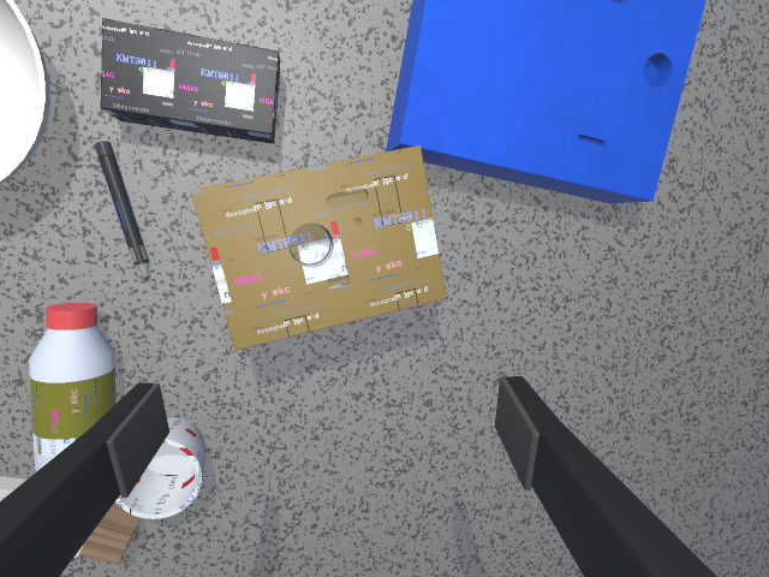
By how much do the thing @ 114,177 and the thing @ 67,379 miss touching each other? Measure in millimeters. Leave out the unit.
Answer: 37
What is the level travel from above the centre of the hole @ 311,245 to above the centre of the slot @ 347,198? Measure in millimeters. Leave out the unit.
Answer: 38
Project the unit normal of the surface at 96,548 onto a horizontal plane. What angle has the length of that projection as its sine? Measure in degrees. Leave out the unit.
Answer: 0
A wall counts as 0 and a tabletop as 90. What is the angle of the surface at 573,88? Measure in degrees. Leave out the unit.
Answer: 90
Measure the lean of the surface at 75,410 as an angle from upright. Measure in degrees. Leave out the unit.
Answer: 66
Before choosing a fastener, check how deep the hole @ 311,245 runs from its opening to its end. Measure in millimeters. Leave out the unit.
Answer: 26
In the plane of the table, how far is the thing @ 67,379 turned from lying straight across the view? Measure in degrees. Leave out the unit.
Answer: 86
